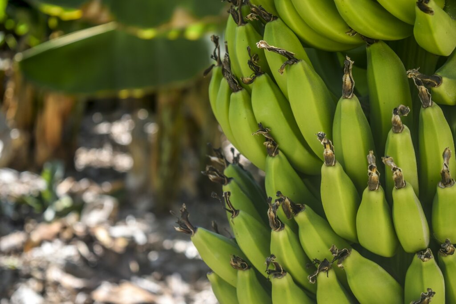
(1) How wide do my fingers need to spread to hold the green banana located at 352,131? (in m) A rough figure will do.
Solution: 0.04 m
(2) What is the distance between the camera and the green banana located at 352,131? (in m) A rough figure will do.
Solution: 0.73 m
